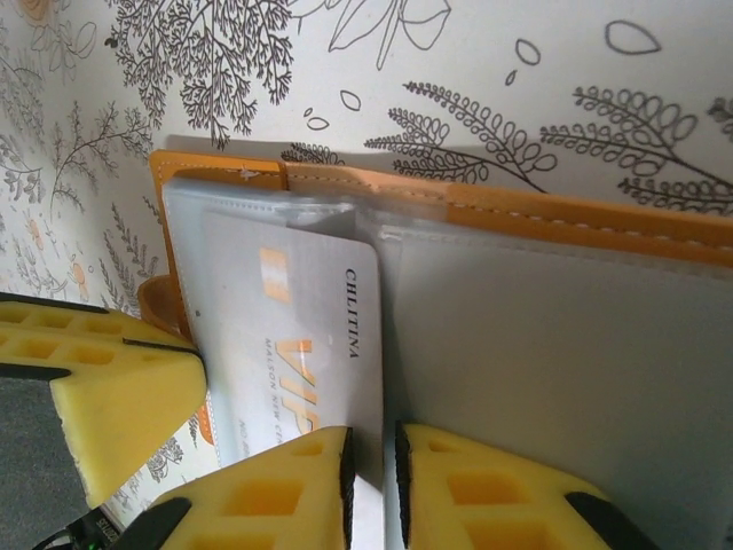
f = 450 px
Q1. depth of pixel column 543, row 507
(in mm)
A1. about 60 mm

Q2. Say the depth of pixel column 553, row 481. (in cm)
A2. about 6.6 cm

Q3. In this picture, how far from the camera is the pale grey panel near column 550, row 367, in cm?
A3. about 6.6 cm

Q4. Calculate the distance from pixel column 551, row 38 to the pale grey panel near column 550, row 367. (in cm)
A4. about 4.7 cm

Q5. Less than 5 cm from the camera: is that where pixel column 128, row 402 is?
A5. no

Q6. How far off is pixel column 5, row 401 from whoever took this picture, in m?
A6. about 0.094 m

